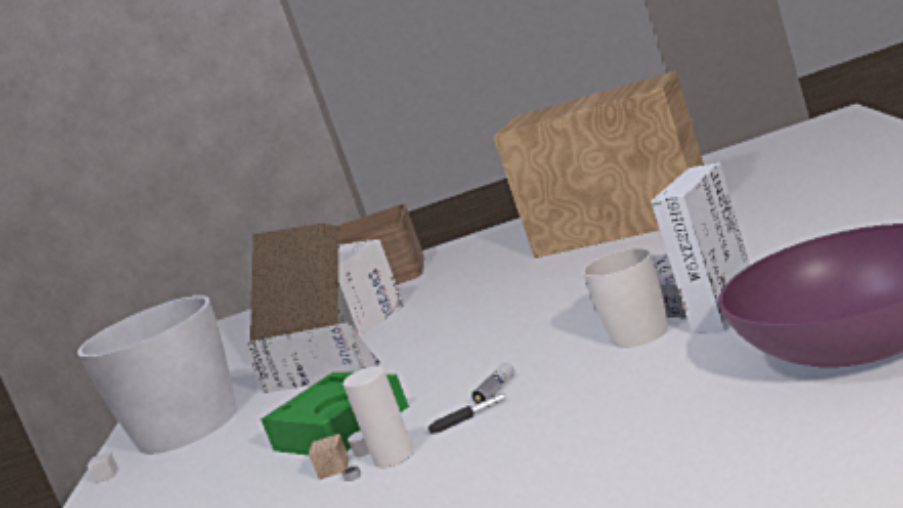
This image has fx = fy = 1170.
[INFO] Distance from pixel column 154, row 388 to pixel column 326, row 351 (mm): 168
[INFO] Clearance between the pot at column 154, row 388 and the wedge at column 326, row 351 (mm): 20
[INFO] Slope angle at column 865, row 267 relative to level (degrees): 54
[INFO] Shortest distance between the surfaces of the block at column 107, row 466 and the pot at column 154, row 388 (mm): 25
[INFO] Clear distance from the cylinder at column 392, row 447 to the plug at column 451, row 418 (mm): 19
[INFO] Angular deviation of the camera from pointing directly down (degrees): 76
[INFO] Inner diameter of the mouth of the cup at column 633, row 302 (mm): 55
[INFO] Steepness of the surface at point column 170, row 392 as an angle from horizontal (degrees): 82
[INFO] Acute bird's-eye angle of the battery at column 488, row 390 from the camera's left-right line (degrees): 57
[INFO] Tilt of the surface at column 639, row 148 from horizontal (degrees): 90
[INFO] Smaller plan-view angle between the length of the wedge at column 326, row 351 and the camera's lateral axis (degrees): 23
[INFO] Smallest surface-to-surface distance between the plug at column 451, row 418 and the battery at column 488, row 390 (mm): 5
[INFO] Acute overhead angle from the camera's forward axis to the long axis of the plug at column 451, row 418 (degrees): 76
